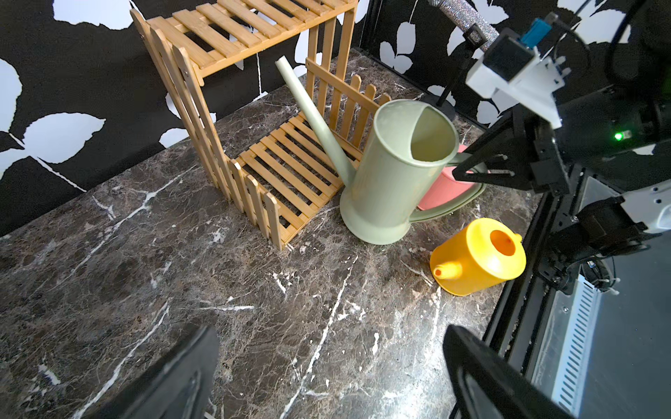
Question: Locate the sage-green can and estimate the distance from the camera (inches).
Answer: 392,182, 13 inches

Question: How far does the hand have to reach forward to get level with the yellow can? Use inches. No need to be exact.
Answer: 8

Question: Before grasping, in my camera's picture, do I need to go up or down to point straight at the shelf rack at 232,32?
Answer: up

